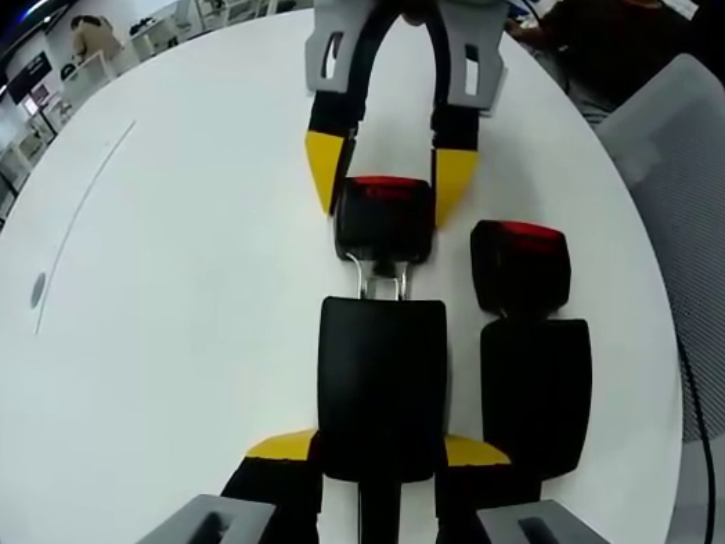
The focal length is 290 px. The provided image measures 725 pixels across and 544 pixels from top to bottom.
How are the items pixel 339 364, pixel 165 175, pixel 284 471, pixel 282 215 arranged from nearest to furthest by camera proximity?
pixel 284 471, pixel 339 364, pixel 282 215, pixel 165 175

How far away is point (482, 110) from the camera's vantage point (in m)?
0.12

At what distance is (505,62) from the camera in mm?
277

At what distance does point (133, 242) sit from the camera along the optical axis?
0.564ft

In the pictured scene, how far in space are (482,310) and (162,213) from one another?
225 mm

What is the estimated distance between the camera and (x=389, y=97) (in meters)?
0.22

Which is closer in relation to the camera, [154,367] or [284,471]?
[284,471]

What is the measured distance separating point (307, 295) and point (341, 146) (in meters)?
0.08

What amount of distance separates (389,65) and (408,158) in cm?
15.7

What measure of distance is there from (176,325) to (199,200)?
9.1cm

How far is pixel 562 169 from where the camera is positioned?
0.19 metres

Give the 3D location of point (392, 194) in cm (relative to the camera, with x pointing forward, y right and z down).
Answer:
(14.9, 1.5, -4.0)

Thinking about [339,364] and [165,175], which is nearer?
[339,364]

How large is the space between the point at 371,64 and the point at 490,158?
11.1cm

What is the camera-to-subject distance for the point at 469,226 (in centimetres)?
16.5

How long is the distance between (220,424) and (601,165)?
0.35m

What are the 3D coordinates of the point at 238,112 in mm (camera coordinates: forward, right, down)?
(228, -115, -150)

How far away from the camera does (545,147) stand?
0.20 metres

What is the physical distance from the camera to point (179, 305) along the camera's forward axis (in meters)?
0.15

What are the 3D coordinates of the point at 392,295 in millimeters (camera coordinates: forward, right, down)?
(147, 15, 12)

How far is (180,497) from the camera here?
4.01 inches

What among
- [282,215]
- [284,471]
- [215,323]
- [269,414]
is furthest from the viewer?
[282,215]

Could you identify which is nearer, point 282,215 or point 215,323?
point 215,323
